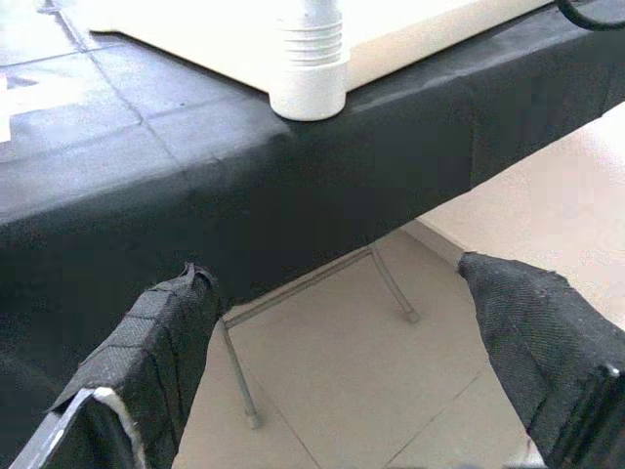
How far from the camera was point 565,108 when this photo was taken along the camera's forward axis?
0.41 meters

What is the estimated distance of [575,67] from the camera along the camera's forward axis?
1.287 ft

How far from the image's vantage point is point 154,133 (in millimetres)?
254

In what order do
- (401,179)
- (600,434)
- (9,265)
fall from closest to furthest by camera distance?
(600,434), (9,265), (401,179)

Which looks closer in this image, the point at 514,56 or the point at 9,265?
the point at 9,265

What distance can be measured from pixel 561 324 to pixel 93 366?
0.08 m

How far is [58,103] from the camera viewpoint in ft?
0.95

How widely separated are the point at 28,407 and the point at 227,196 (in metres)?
0.16

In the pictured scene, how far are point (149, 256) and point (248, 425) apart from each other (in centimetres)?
68.3

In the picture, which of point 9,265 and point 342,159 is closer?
point 9,265

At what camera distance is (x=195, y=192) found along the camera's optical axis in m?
0.23

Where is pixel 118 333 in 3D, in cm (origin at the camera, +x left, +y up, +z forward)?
(3.5, -1.8, 7.0)

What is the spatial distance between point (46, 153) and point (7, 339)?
10.7cm

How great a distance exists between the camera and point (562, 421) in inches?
2.65

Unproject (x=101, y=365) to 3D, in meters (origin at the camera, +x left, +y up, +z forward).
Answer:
(0.034, -0.021, 0.063)

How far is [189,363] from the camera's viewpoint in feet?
0.27

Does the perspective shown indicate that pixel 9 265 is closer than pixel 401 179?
Yes

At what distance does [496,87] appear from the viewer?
33.6cm

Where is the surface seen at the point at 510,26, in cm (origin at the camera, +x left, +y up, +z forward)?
(-20.2, 21.7, 41.1)

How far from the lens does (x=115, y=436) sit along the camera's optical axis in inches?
2.38

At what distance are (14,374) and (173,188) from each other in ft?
0.41

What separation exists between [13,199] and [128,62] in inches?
8.33

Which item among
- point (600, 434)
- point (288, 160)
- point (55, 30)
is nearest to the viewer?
point (600, 434)
